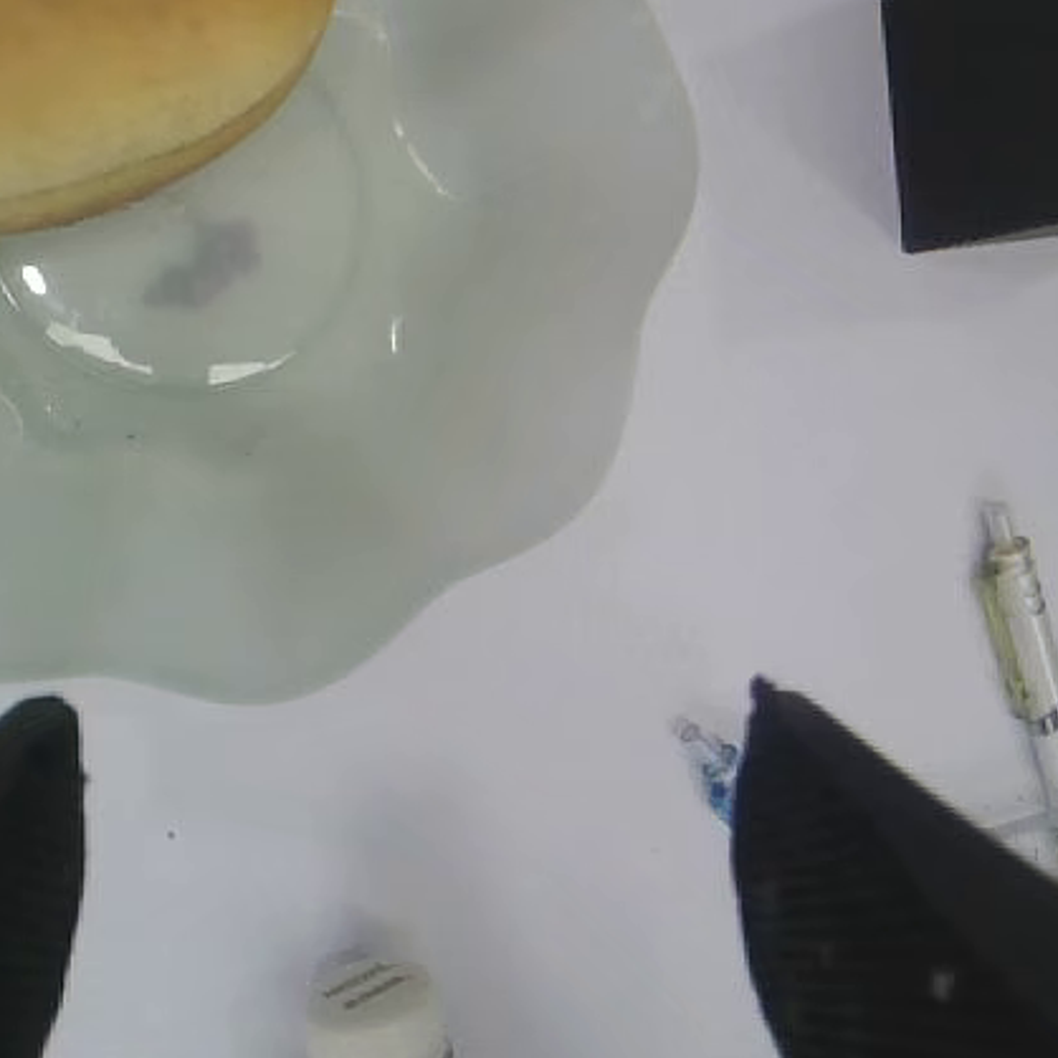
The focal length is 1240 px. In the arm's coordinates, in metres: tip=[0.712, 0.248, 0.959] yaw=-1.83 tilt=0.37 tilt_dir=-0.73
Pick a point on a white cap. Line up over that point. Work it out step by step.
White cap: pixel (378, 1041)
Going straight down, the gripper lands at: (276, 557)
Offset right in the image ≈ 0.023 m
Offset up in the image ≈ -0.105 m
Image right, in the arm's axes = (cos(yaw), sin(yaw)) = (cos(-1.83), sin(-1.83)) = (-0.256, -0.967)
Image up, in the arm's axes = (-sin(yaw), cos(yaw)) = (0.967, -0.256)
Move = offset right · image right + offset up · image up = 0.023 · (-0.256, -0.967) + (-0.105) · (0.967, -0.256) = (-0.107, 0.005) m
Goal = tip + move = (0.712, 0.248) + (-0.107, 0.005) = (0.605, 0.253) m
Length of the move = √((-0.107)² + 0.005²) = 0.107 m
Lined up to begin with (within 0.02 m)? 0.107 ≥ 0.02, so no
